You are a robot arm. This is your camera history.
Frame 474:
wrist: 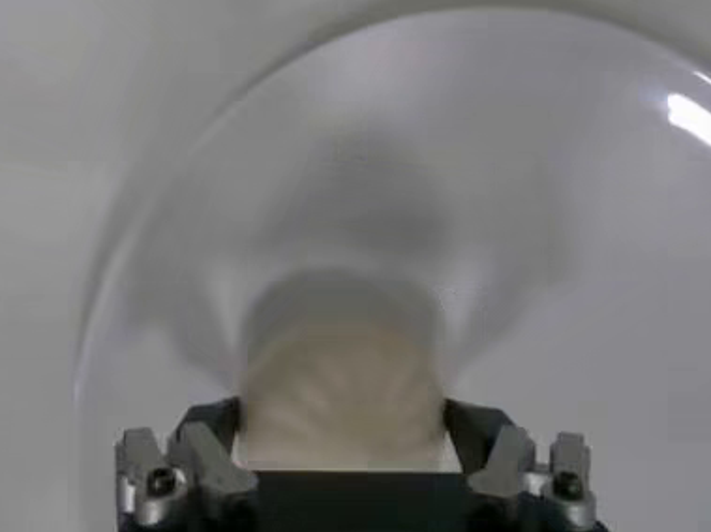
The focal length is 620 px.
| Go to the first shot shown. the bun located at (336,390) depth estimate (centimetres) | 22.9 |
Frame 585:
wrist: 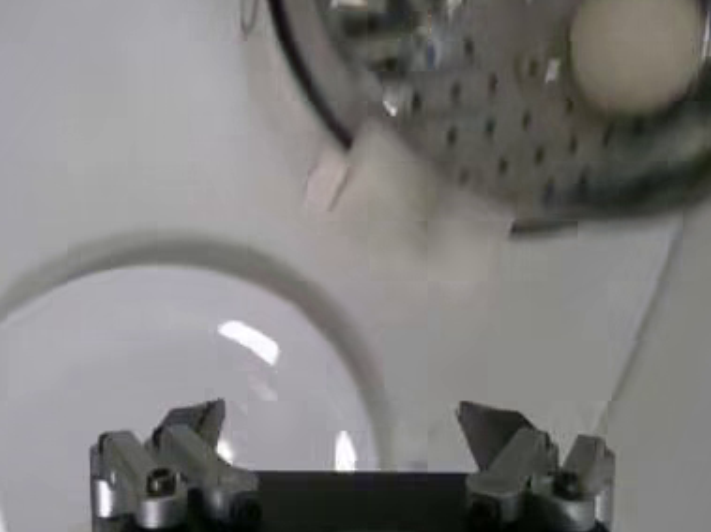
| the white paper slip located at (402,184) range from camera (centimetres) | 27.6 |
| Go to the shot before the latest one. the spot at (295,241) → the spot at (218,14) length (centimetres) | 9.5 |
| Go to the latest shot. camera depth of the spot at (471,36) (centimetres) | 35.0 |
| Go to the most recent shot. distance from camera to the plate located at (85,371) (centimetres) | 41.4 |
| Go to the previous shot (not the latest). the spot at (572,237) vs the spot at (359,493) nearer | spot at (359,493) |
